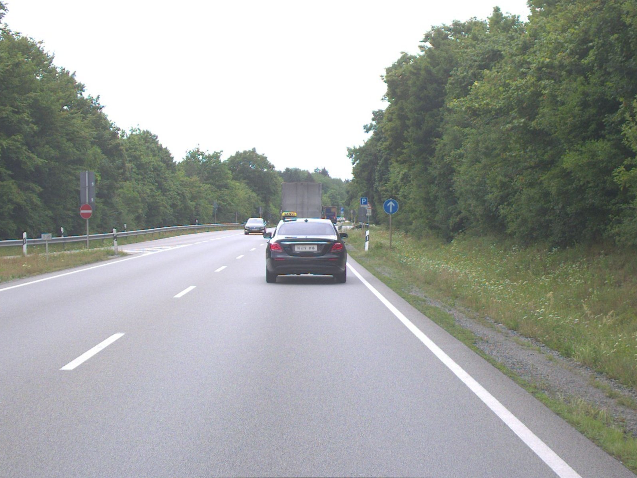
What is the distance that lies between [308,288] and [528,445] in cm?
1958

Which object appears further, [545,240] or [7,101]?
[7,101]

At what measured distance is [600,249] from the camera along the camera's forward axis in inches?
1299

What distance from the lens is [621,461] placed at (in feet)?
28.5

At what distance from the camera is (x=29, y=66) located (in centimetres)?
7436

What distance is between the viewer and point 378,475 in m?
8.06

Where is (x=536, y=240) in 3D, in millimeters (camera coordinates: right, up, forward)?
(6379, -51, 39988)

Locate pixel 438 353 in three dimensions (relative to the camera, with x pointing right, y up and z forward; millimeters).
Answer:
(1353, -1276, 15374)

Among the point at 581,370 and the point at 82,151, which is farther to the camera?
the point at 82,151

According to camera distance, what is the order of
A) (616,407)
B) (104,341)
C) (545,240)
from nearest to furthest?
(616,407)
(104,341)
(545,240)

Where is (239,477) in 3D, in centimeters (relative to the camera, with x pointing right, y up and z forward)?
(-46, -139, 801)

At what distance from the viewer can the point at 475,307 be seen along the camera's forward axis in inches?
943

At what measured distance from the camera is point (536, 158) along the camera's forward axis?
35.8 meters

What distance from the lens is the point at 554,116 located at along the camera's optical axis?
31801mm

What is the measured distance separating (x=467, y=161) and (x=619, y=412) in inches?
1717

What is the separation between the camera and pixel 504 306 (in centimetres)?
2279

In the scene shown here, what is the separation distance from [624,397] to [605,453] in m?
2.98

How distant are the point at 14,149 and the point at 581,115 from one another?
47.9 metres

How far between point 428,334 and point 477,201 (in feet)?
110

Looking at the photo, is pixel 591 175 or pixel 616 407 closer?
pixel 616 407

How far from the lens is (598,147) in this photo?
2862cm

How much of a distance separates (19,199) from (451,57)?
2451cm

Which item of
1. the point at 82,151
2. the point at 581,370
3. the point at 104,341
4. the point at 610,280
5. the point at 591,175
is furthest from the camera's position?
the point at 82,151
